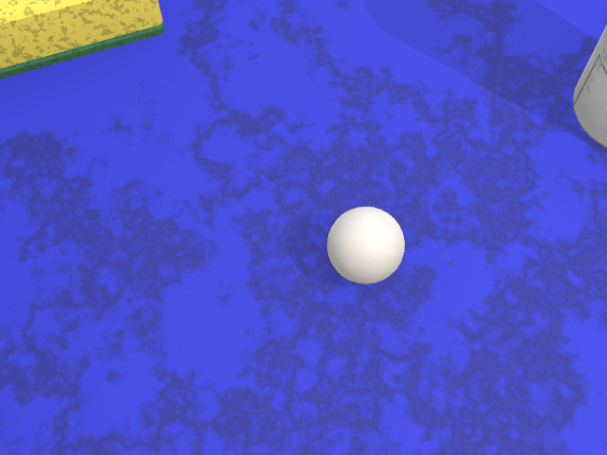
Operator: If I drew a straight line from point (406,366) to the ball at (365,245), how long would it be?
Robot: I'd say 0.053 metres.
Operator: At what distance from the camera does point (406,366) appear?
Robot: 0.317 metres.
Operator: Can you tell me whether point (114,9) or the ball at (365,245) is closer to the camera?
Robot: Going with the ball at (365,245).
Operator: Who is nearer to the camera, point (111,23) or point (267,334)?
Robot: Point (267,334) is nearer.
